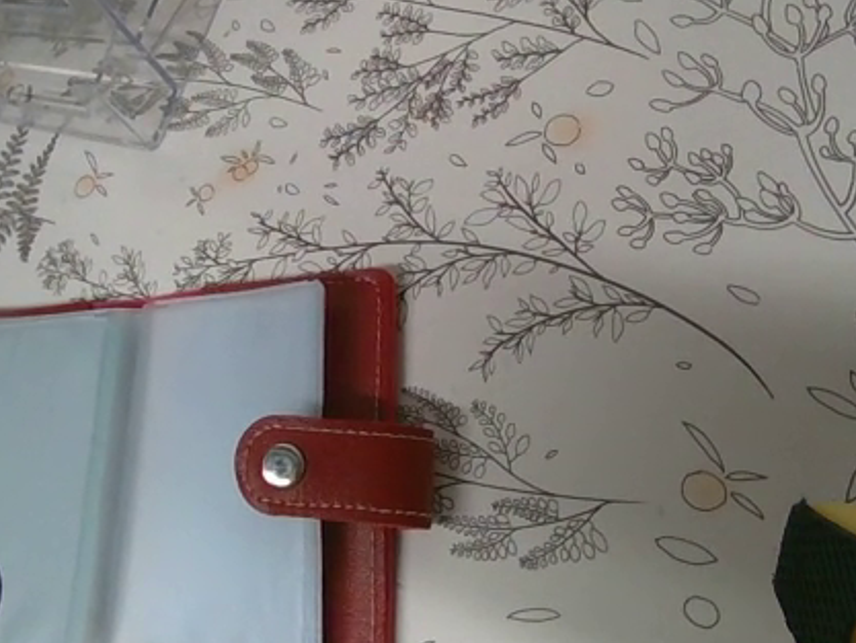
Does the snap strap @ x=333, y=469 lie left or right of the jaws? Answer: left
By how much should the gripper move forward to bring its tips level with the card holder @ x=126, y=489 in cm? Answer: 9.3 cm
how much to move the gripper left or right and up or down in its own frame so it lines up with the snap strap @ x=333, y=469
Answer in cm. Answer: left by 1.1 cm, down by 4.6 cm
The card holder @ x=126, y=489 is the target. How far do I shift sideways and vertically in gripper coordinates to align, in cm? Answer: left by 6.7 cm, down by 7.5 cm
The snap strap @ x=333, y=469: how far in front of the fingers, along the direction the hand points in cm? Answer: 6.7 cm
